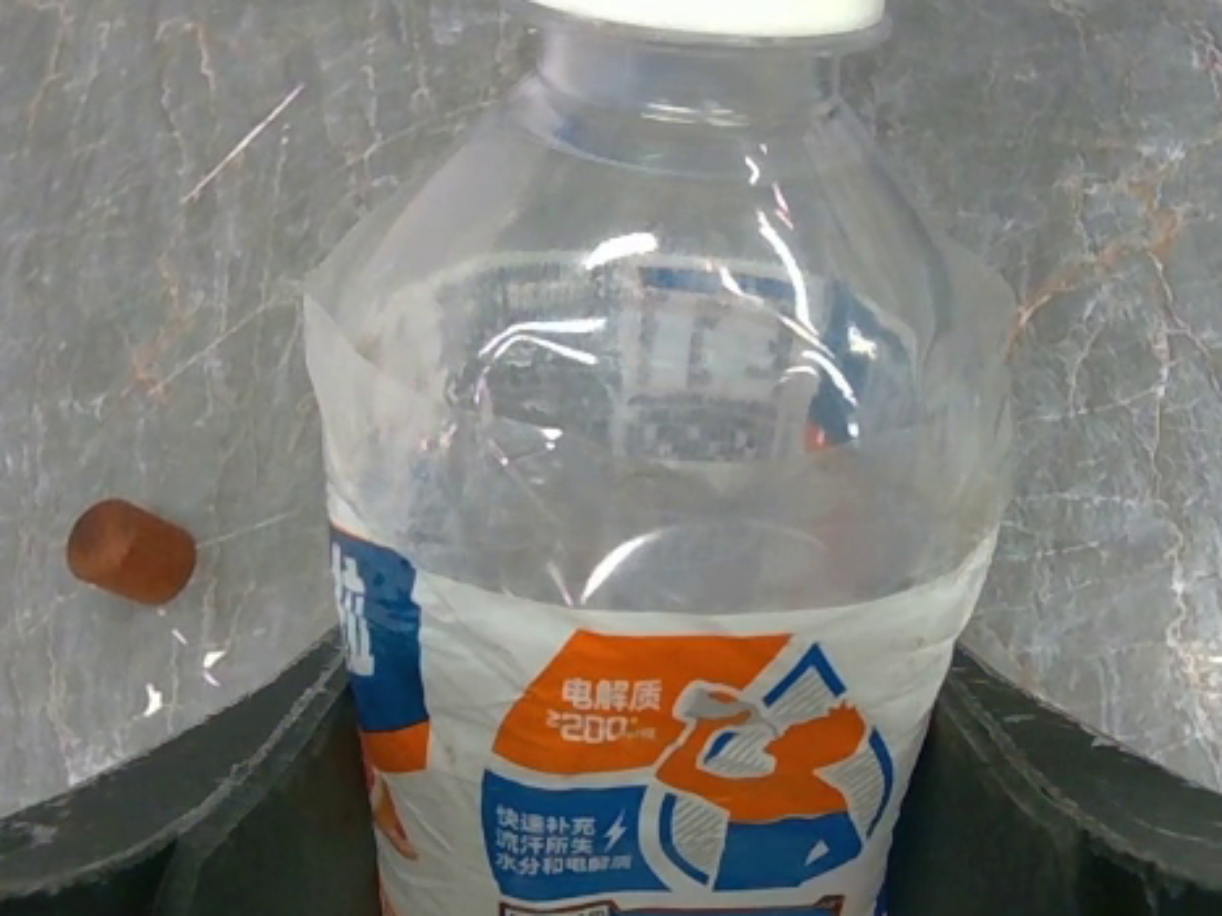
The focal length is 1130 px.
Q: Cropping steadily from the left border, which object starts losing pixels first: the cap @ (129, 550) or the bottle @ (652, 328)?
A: the cap
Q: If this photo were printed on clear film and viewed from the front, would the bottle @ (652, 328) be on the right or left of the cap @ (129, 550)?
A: right
